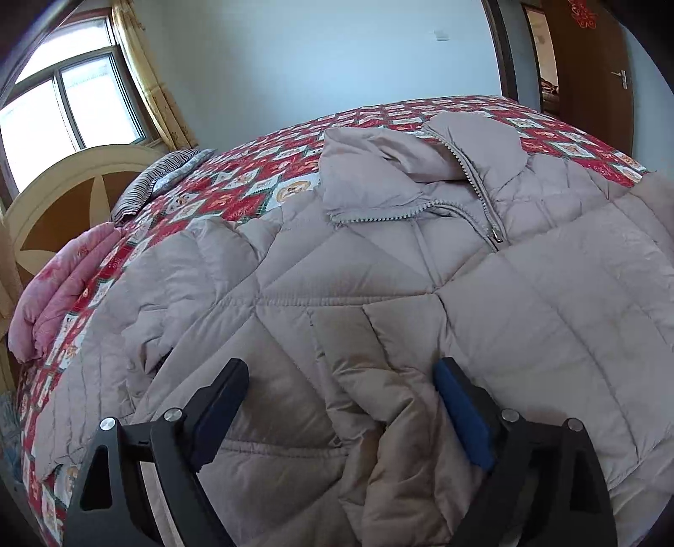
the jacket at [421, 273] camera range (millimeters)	142
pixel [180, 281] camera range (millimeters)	171
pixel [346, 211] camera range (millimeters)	184
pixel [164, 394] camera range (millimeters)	113
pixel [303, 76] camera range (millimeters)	1450
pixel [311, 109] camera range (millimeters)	1647
